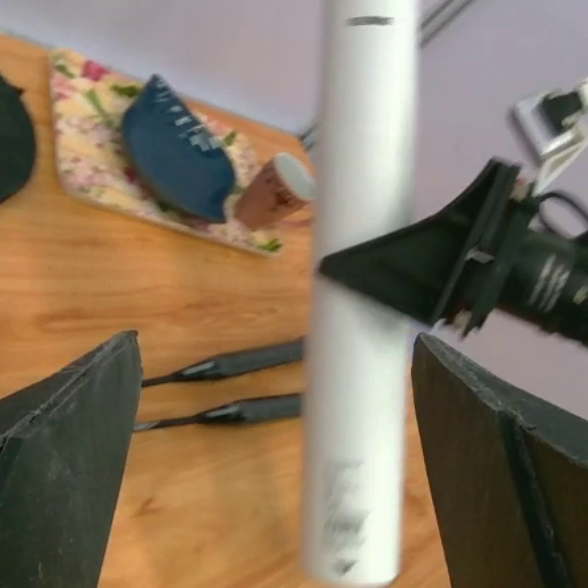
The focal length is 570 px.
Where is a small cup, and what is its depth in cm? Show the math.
Location: (280, 190)
Edge pixels: (246, 225), (304, 166)
Size in the image = sqrt((304 - 246)^2 + (225 - 166)^2) = 83 px
Physical size ≈ 10.2 cm
Depth = focal length * physical size / size in the image = 570 * 10.2 / 83 = 70.0 cm
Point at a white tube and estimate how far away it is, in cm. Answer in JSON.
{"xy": [358, 357], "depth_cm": 34.7}
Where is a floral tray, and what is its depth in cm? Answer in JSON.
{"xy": [94, 91], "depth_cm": 64.5}
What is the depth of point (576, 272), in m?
0.315
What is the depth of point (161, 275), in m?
0.568
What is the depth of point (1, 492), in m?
0.075
